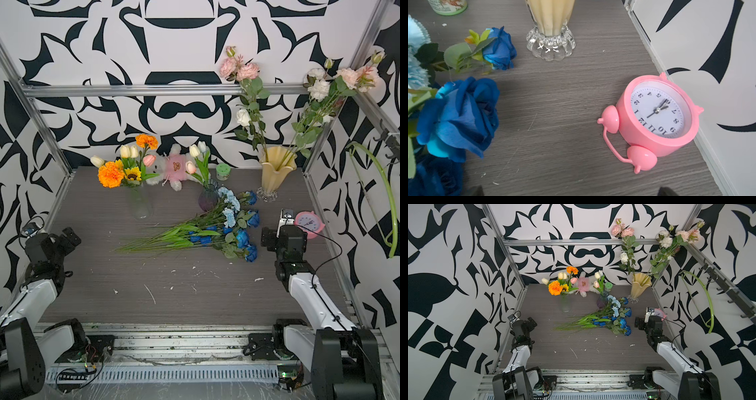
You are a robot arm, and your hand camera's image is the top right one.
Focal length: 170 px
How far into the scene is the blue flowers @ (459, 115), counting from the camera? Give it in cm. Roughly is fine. About 15 cm.
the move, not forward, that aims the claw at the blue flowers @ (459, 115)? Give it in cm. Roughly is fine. It needs 10 cm left and 1 cm up.
